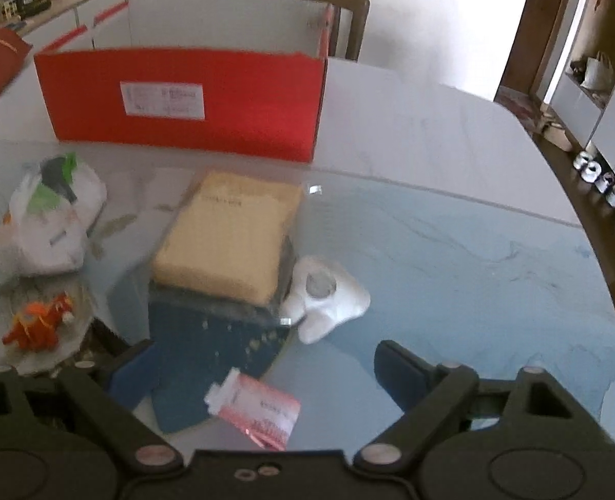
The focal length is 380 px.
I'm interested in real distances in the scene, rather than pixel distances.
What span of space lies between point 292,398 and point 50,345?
6.08 inches

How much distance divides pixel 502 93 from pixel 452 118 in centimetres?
258.4

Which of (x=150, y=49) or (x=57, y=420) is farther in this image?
(x=150, y=49)

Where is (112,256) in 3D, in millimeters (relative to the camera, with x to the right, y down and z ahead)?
(-142, 5, 255)

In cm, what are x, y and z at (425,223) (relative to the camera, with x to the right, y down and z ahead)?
(10.1, -2.2, 31.7)

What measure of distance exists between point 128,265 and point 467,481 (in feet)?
0.840

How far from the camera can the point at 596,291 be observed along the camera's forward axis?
29.5 centimetres

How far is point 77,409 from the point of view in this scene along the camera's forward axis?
0.064m

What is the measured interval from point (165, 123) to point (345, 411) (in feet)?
0.931

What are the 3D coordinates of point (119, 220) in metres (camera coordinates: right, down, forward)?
(-0.149, -0.024, 0.278)

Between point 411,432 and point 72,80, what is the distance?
37.4 cm

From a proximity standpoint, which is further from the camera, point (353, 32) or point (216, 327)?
point (353, 32)

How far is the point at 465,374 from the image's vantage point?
3.37 inches

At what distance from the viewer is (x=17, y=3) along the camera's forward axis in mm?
692

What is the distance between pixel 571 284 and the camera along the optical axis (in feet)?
0.968

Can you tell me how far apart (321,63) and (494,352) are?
246mm

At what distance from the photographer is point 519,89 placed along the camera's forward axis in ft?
8.383

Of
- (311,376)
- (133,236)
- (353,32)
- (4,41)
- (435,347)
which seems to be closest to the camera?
(311,376)

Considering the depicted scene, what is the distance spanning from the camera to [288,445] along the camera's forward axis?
18.9 centimetres

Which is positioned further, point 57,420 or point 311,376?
point 311,376

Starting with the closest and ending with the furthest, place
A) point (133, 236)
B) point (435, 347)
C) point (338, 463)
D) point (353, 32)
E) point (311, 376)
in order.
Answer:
1. point (338, 463)
2. point (311, 376)
3. point (435, 347)
4. point (133, 236)
5. point (353, 32)

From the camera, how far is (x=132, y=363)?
0.097 metres

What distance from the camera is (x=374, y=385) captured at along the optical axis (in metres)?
0.219
